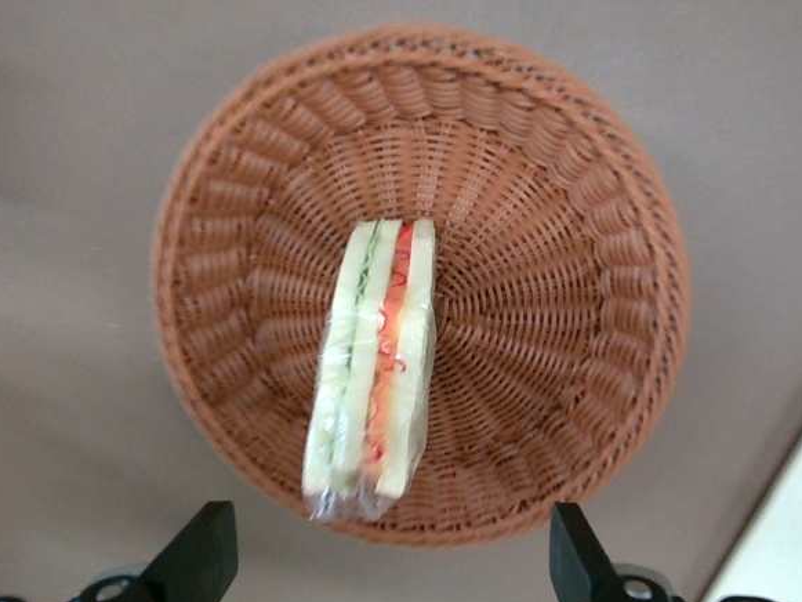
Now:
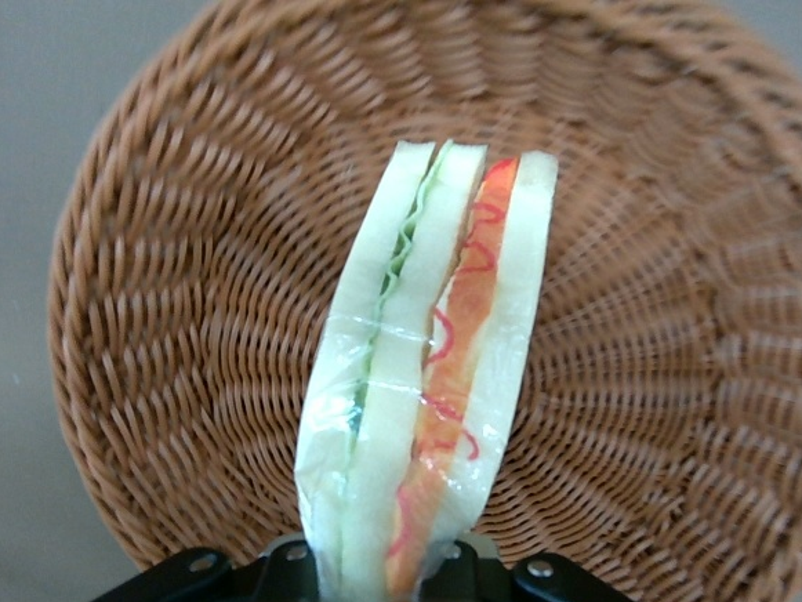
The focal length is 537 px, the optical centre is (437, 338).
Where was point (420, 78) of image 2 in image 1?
[388, 107]
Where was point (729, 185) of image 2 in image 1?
[585, 170]
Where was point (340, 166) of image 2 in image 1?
[338, 165]
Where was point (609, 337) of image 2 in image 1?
[522, 274]
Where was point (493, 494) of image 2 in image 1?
[452, 390]
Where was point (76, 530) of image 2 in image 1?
[156, 437]
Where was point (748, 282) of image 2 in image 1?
[608, 233]
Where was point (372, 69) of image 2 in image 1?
[356, 104]
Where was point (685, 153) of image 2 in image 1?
[558, 151]
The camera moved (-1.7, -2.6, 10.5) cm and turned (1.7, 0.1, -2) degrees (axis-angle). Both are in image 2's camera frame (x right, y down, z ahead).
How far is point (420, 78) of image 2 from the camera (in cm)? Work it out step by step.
Match in image 1: (388, 107)
Lens distortion: small
Without the rotation = (388, 107) rotated by (-1.7, -0.1, 2) degrees = (395, 124)
Disparity in y = 124 - 78 = 46 px
Pixels from centre = 124 - 338 = -214 px
Depth = (focal length * move down - pixels from centre * move ahead) / disparity = (537 * (-2.6) - (-214) * 10.5) / 46 = (-1396.2 - (-2247)) / 46 = 850.8 / 46 = 18.5 cm
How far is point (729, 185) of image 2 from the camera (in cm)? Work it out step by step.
Match in image 1: (585, 170)
Lens distortion: small
Without the rotation = (585, 170) rotated by (-1.7, -0.1, 2) degrees = (588, 193)
Disparity in x = 588 - 729 = -141 px
Pixels from centre = 588 - 437 = 151 px
Depth = (focal length * move right - pixels from centre * move ahead) / disparity = (537 * (-1.7) - 151 * 10.5) / (-141) = (-912.9 - 1585.5) / (-141) = -2498.4 / (-141) = 17.7 cm
